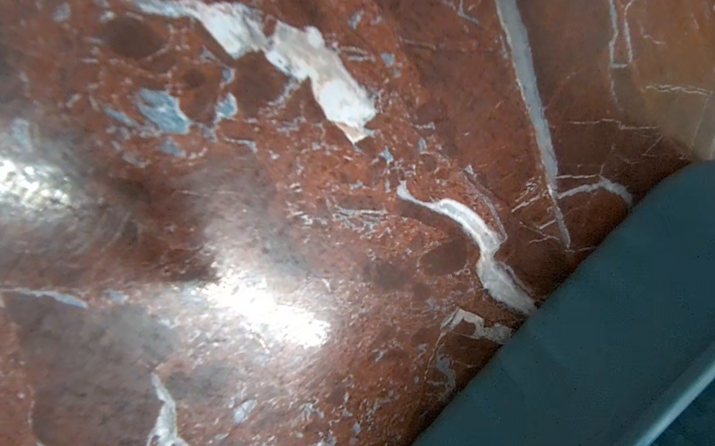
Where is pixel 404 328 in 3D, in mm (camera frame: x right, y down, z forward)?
(17, 34, 155)

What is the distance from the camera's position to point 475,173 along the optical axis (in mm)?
136

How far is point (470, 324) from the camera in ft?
0.535

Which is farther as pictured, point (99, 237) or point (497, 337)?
point (497, 337)

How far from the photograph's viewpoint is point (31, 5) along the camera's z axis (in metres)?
0.096

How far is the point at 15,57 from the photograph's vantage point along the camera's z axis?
0.099 m

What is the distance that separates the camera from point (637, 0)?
0.413 feet

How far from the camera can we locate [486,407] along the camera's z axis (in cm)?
15.3

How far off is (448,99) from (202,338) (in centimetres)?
9.3

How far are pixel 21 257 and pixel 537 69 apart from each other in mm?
137

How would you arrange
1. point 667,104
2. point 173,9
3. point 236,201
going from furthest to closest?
1. point 667,104
2. point 236,201
3. point 173,9

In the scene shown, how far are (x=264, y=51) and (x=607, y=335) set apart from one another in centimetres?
12.4

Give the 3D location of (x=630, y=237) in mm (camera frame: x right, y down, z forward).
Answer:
(98, 5, 147)

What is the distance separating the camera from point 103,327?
0.127 meters

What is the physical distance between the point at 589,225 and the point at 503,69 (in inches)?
2.83

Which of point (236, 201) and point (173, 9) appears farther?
point (236, 201)

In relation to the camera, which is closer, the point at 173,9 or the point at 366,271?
the point at 173,9

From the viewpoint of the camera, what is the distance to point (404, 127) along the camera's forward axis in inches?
4.90

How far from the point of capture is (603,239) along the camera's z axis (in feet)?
0.515

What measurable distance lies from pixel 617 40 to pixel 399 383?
13.3 cm

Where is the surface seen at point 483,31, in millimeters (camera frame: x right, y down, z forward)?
(35, -49, 119)

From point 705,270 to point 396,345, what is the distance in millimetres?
101

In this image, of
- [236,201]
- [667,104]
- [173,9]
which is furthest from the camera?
[667,104]
